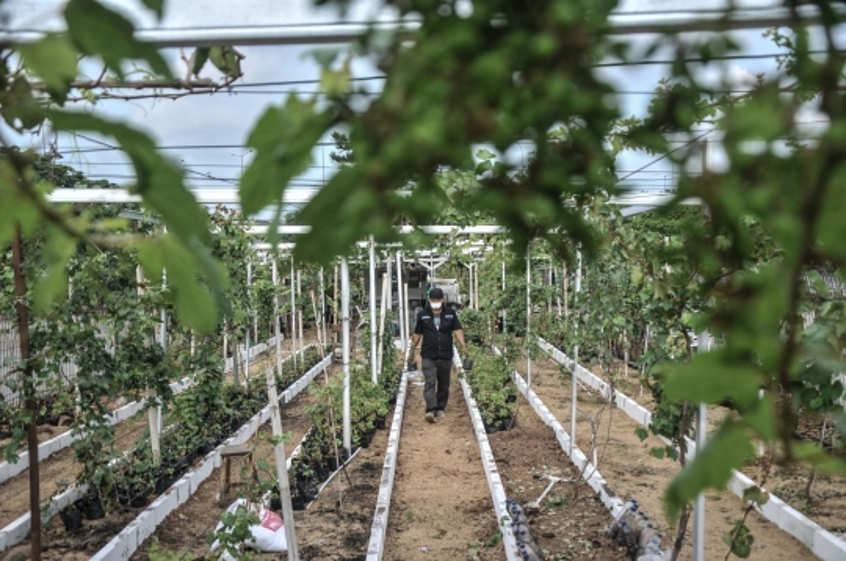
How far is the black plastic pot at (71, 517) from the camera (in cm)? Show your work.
Edges: (71, 505), (71, 532)
True size ≈ 19.4 cm
Size in pixels = 532 − 505 = 27 px
Focal length ≈ 760 px
Distance = focal length × true size ÷ size in pixels = 760 × 19.4 ÷ 27 = 546.1 cm
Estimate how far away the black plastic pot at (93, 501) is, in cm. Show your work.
Edges: (87, 489), (96, 519)
True size ≈ 24.2 cm
Size in pixels = √((96 − 87)² + (519 − 489)²) = 31 px
Distance = focal length × true size ÷ size in pixels = 760 × 24.2 ÷ 31 = 593.3 cm
